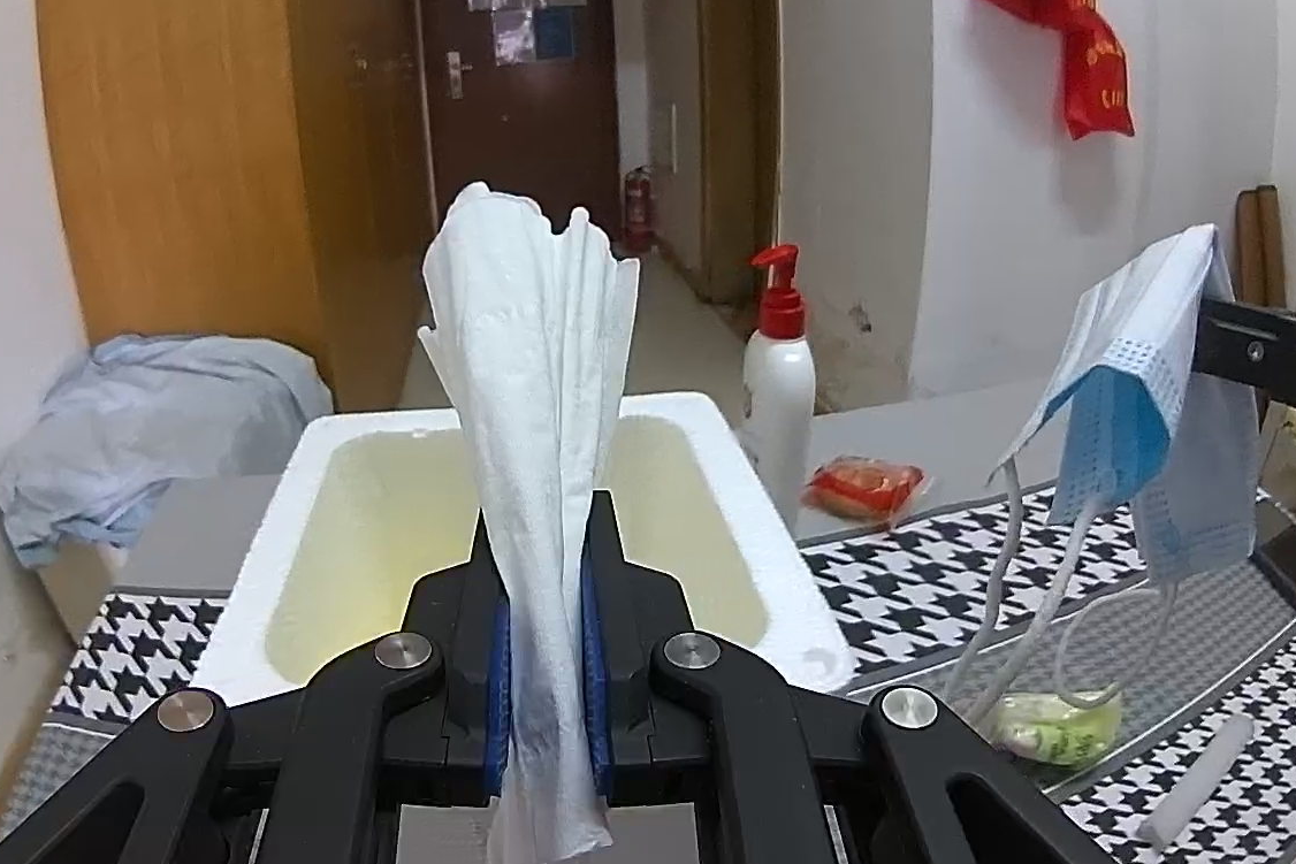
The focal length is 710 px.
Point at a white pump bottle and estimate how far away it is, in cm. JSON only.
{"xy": [779, 385], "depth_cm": 38.9}
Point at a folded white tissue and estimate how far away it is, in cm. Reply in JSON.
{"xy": [532, 357], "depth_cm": 11.7}
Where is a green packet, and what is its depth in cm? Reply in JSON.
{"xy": [1049, 724], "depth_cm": 23.3}
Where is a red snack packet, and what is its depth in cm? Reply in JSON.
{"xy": [867, 484], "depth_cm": 45.7}
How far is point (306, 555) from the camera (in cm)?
22.9
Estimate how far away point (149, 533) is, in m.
0.480
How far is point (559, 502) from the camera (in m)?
0.103
